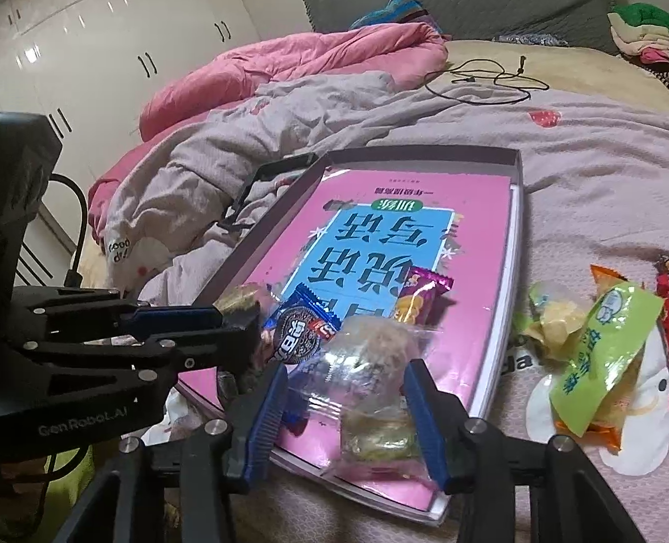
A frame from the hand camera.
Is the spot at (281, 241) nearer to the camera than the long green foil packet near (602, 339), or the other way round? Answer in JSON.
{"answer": "long green foil packet near (602, 339)"}
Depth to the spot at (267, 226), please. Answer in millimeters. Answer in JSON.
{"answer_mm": 300}
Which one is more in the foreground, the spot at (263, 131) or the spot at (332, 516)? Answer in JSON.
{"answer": "spot at (332, 516)"}
